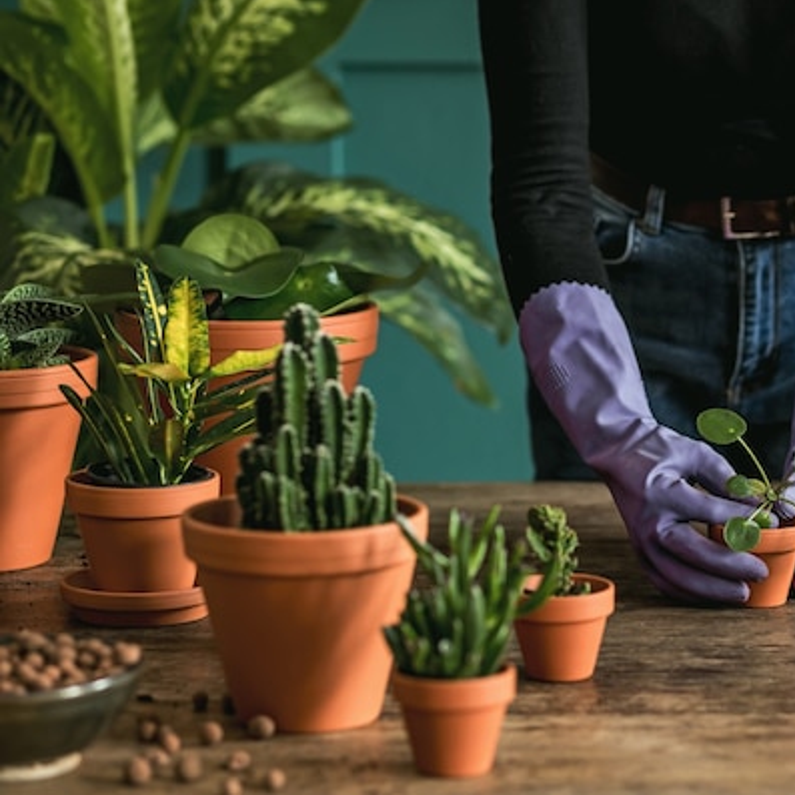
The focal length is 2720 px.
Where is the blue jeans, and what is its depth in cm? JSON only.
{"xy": [739, 339], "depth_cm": 274.4}
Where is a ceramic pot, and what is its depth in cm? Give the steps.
Pixel: (265, 337)
Edges: (131, 343), (377, 323)
Apparent span = sqrt((377 - 131)**2 + (343 - 323)**2) = 247 px
True span ~ 20.4 cm
Distance = focal length * true span / apparent span = 2720 * 20.4 / 247 = 224.6 cm
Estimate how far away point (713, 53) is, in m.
2.643
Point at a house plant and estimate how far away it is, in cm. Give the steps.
Pixel: (307, 549)
Edges: (303, 729), (311, 309)
Apparent span = sqrt((311 - 303)**2 + (729 - 309)**2) = 420 px
True span ~ 27.5 cm
Distance = focal length * true span / apparent span = 2720 * 27.5 / 420 = 178.1 cm
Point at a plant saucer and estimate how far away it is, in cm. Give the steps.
Pixel: (131, 603)
Edges: (61, 595), (207, 613)
Apparent span = sqrt((207 - 61)**2 + (613 - 595)**2) = 147 px
True span ~ 10.9 cm
Distance = focal length * true span / apparent span = 2720 * 10.9 / 147 = 201.7 cm
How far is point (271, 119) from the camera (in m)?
3.448
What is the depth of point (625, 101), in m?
2.703
